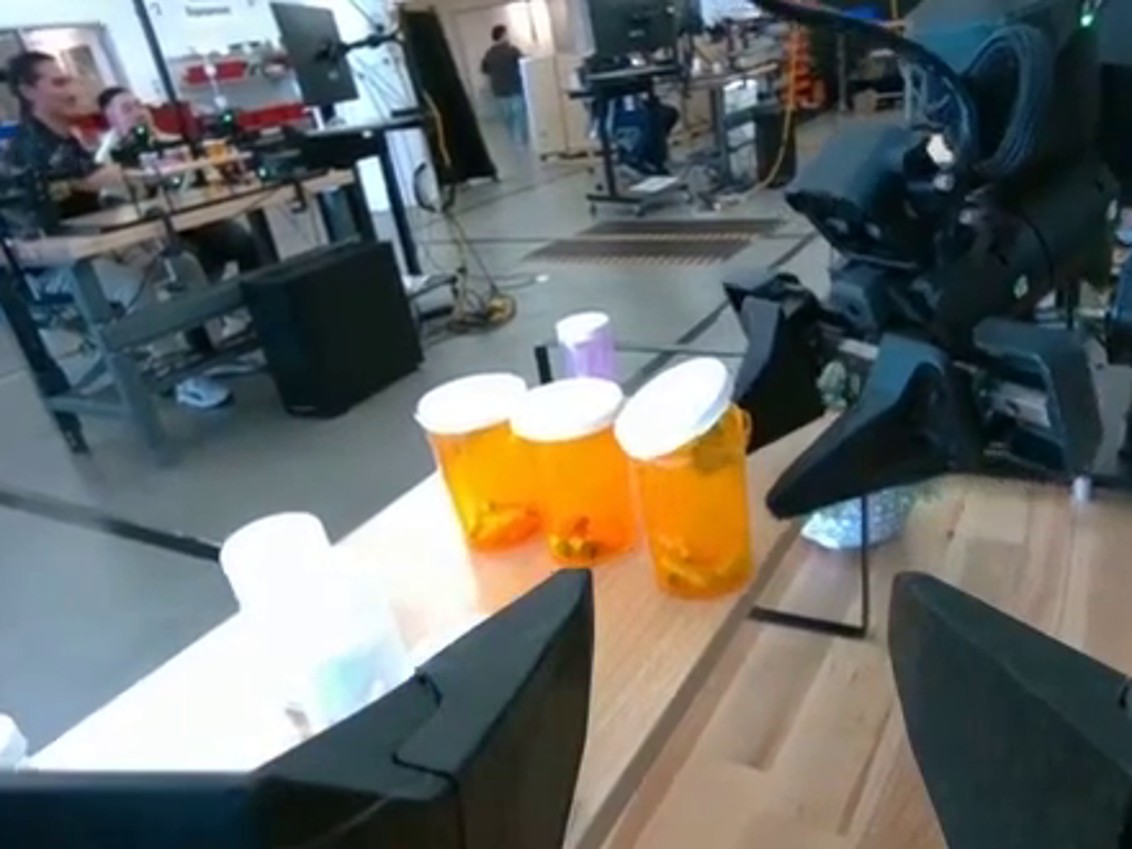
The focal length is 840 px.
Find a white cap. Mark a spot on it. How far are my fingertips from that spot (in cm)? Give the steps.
Where the fingertips would meet: pixel (759, 613), depth ≈ 11.0 cm
White cap: pixel (672, 410), depth ≈ 31.0 cm
Ahead = object depth − fingertip depth = 31.0 − 11.0 = 20.0 cm
Right of the fingertips ≈ -1.4 cm
Down from the fingertips ≈ -4.0 cm
Total distance = √(ahead² + right² + down²) = √(20.0² + (-1.4)² + (-4.0)²) = 20.4 cm
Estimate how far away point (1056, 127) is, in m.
0.27
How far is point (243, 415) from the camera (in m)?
3.50
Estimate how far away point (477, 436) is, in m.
0.33
